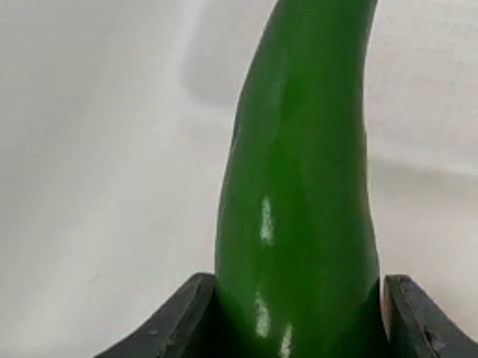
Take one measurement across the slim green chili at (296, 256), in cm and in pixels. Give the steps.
True size ≈ 3.1 cm
Edge pixels: (216, 248), (378, 265)
Apparent size = √((378 - 216)² + (265 - 248)²) = 163 px
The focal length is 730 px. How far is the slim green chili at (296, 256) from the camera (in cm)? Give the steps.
Depth = focal length × true size / apparent size = 730 × 3.1 / 163 = 13.9 cm
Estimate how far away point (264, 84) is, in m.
0.152
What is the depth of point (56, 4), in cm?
62.5
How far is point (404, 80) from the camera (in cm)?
50.9
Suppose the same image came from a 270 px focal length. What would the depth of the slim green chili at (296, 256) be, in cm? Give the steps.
Depth = focal length × true size / apparent size = 270 × 3.1 / 163 = 5.1 cm
